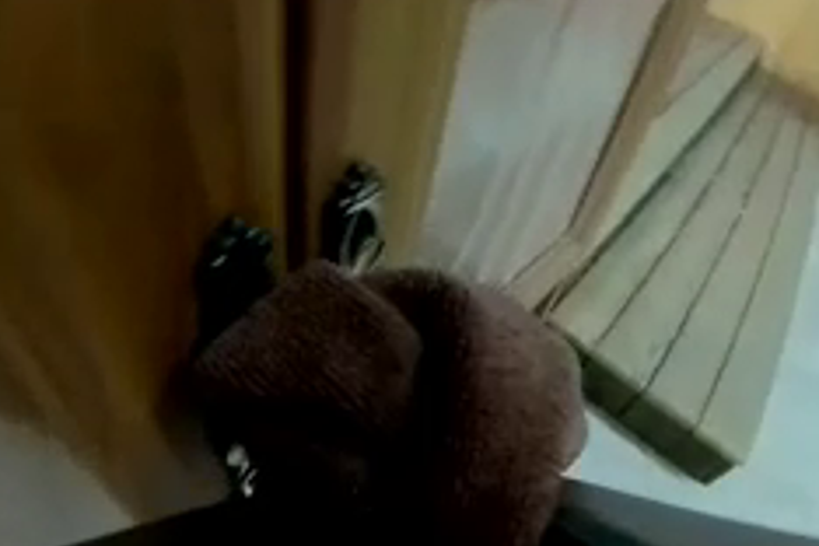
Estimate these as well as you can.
Would the brown cloth located at 407,397 go between two walls 6 cm apart? Answer: yes
What is the true length of the brown cloth located at 407,397, not its size in pixels? Report lengths in centimetres. Tell me briefly. Answer: Looks like 6.3 cm.
The brown cloth located at 407,397 is how far from the camera? Report lengths in centimetres. Answer in a sentence. Answer: It's roughly 8.5 cm from the lens.
